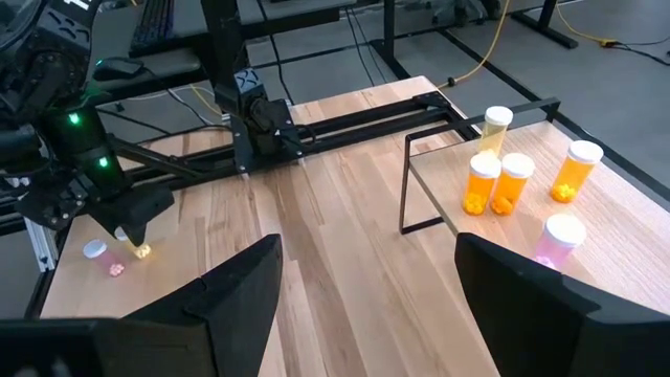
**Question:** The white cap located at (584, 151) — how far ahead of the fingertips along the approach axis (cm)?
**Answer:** 20.5

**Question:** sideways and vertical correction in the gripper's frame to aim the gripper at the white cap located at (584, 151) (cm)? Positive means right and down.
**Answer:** (+21.0, +2.1)

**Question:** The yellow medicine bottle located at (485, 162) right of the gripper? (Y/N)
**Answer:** Y

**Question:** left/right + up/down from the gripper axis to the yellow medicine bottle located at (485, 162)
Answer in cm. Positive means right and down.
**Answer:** (+11.7, +3.0)

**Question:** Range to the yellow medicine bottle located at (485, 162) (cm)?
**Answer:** 30.5

